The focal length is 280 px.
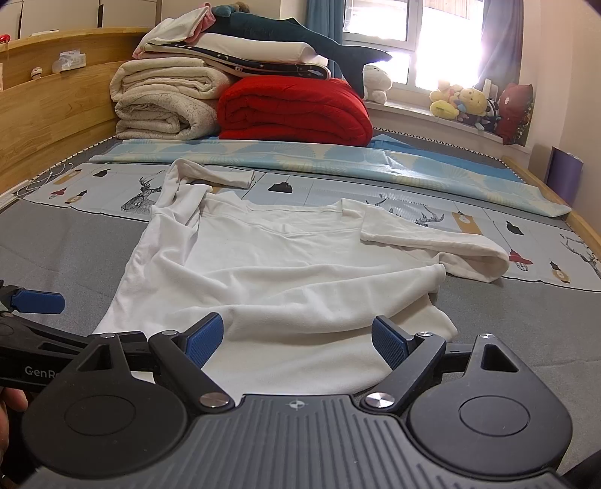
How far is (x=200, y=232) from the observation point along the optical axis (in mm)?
470

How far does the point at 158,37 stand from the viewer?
844mm

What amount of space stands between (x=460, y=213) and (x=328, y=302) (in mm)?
489

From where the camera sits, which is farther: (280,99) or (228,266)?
(280,99)

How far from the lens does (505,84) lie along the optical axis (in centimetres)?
123.8

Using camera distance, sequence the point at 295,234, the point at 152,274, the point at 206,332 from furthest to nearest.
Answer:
1. the point at 295,234
2. the point at 152,274
3. the point at 206,332

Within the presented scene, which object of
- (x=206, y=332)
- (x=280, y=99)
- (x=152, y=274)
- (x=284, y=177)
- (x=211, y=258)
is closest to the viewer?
(x=206, y=332)

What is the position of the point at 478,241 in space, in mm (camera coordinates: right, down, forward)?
(314, -16, 411)

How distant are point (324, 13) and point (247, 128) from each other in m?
1.325

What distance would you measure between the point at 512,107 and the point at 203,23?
5.278 ft

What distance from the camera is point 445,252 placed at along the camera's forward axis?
42.2cm

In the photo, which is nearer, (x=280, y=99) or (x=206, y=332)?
(x=206, y=332)

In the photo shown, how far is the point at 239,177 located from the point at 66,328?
1.698ft

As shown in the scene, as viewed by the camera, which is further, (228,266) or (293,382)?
(228,266)

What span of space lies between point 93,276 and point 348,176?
64.2 centimetres

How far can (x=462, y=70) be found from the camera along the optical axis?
159.6cm

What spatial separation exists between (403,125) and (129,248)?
1365mm

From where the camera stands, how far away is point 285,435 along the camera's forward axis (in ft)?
0.154

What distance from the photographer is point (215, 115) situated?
993 mm

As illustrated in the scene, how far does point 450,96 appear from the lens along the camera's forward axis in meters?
1.237

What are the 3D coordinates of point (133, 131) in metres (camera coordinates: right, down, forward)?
(-0.734, -0.539, 1.030)

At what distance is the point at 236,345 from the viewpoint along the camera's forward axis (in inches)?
11.16

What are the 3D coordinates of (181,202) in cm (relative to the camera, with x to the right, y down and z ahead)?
(-20.5, -8.8, 47.3)
